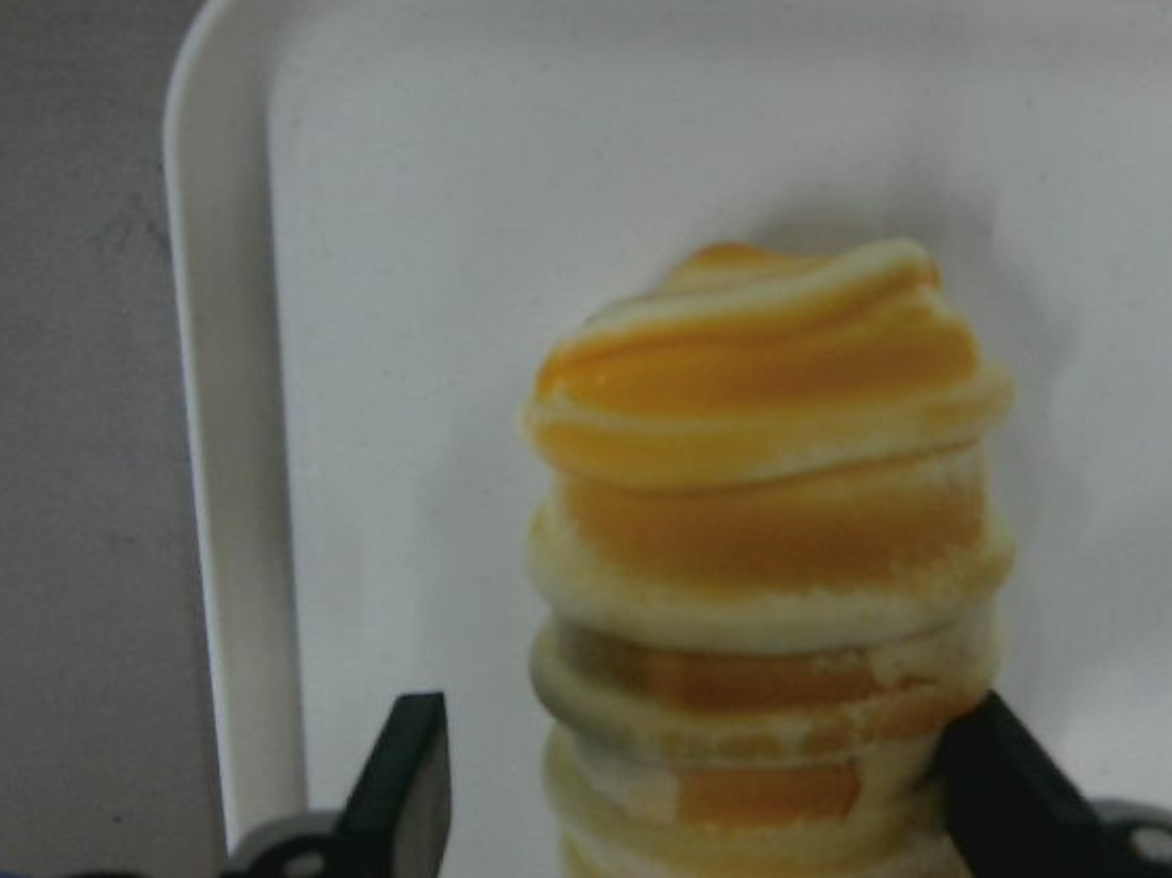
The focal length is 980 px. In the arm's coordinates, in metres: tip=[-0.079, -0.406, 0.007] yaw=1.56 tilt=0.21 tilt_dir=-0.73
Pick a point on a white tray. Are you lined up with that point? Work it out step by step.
White tray: pixel (450, 129)
Going straight down, the gripper lands at: (695, 696)
Offset right in the image ≈ -0.037 m
Offset up in the image ≈ 0.096 m
Image right, in the arm's axes = (cos(yaw), sin(yaw)) = (cos(1.56), sin(1.56)) = (0.011, 1.000)
Image up, in the arm's axes = (-sin(yaw), cos(yaw)) = (-1.000, 0.011)
Move = offset right × image right + offset up × image up = -0.037 × (0.011, 1.000) + 0.096 × (-1.000, 0.011) = (-0.096, -0.036) m
Target = tip + move = (-0.079, -0.406) + (-0.096, -0.036) = (-0.175, -0.442) m
Distance to move = √((-0.096)² + (-0.036)²) = 0.103 m
Lined up (within 0.02 m)? 0.103 ≥ 0.02, so no
